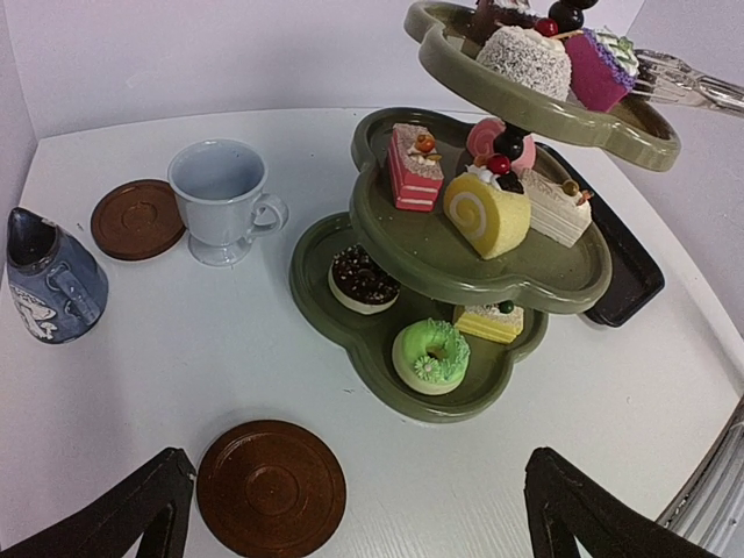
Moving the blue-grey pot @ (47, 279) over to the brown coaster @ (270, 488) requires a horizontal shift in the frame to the right.
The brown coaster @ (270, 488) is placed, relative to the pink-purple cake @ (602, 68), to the left in this shot.
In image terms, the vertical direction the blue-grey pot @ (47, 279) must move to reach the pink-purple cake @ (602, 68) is up.
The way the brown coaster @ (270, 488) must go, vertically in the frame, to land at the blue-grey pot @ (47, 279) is up.
